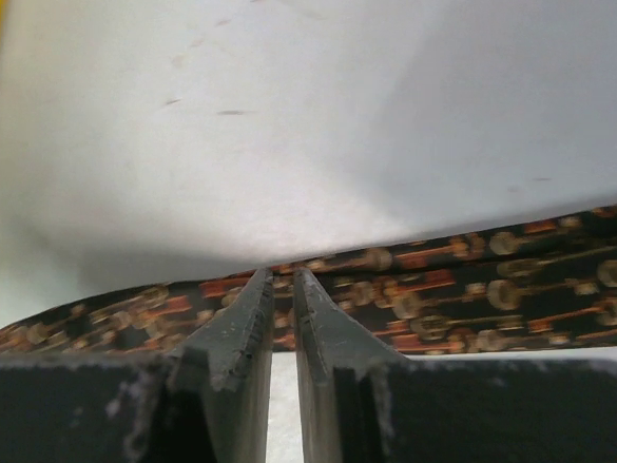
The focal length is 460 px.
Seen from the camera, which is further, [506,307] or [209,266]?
[209,266]

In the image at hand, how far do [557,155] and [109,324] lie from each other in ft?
0.657

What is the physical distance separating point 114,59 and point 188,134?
53 millimetres

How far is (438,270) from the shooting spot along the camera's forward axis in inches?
7.01

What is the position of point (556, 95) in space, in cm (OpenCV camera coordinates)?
(8.5, -4.7, 15.9)

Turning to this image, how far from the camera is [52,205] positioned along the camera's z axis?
24.0cm

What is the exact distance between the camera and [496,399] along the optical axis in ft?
0.109

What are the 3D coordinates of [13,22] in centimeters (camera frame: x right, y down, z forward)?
(-15.2, -10.8, 22.2)

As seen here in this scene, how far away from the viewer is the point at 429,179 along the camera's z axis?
17.7 centimetres

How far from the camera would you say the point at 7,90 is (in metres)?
0.233

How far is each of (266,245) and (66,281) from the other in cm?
12.7

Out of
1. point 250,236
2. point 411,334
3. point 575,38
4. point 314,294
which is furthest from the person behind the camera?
point 250,236

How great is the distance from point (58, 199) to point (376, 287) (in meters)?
0.176

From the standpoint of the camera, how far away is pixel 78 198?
0.234 metres

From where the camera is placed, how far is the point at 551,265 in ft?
0.534

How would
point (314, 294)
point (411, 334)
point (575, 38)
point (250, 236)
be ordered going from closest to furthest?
point (314, 294) → point (575, 38) → point (411, 334) → point (250, 236)

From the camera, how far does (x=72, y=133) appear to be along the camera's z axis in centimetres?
22.5

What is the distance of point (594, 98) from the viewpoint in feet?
0.510

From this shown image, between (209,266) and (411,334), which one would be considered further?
(209,266)

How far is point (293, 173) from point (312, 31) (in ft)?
0.188

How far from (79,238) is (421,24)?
197 millimetres

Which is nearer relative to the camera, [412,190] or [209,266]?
[412,190]

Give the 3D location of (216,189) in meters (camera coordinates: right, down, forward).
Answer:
(-0.042, -0.019, 0.207)
